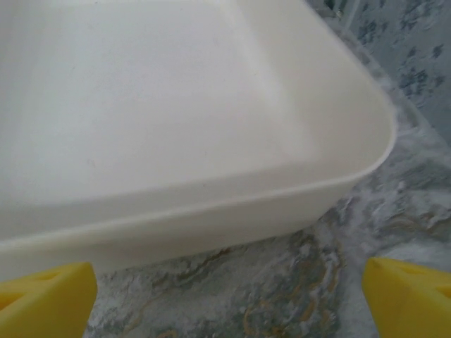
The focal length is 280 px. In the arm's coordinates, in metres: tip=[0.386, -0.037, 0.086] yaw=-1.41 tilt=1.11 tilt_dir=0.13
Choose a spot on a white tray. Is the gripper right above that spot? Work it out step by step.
White tray: pixel (173, 128)
Spot straight below the gripper: (222, 314)
Gap right in the image ≈ -0.040 m
Gap up in the image ≈ 0.133 m
Image right, in the arm's axes = (cos(yaw), sin(yaw)) = (cos(-1.41), sin(-1.41)) = (0.160, -0.987)
Image up, in the arm's axes = (-sin(yaw), cos(yaw)) = (0.987, 0.160)
Move = gap right × image right + gap up × image up = -0.040 × (0.160, -0.987) + 0.133 × (0.987, 0.160) = (0.125, 0.061) m
Target = tip + move = (0.386, -0.037) + (0.125, 0.061) = (0.511, 0.024) m
Distance to move = √(0.125² + 0.061²) = 0.139 m
Lined up (within 0.02 m)? 0.139 ≥ 0.02, so no
